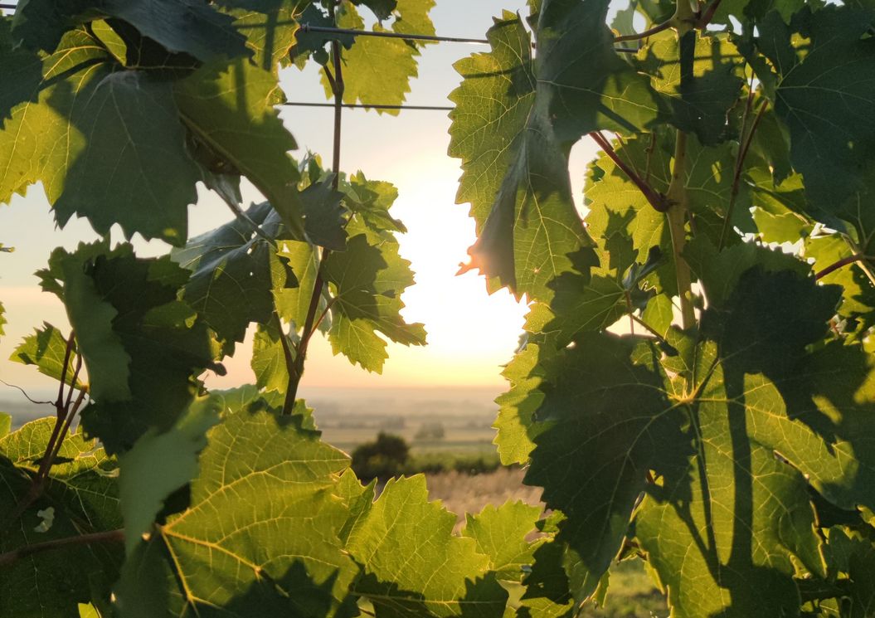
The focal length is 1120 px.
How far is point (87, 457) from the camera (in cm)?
48.5
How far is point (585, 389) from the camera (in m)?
0.47
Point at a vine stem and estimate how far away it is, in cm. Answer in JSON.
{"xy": [679, 228], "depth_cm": 53.9}
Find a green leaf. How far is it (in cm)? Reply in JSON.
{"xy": [512, 167], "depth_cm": 50.2}
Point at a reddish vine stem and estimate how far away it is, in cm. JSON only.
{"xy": [738, 172], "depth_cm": 52.4}
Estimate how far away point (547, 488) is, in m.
0.46
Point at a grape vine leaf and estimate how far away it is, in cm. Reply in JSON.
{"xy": [706, 439], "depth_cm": 47.8}
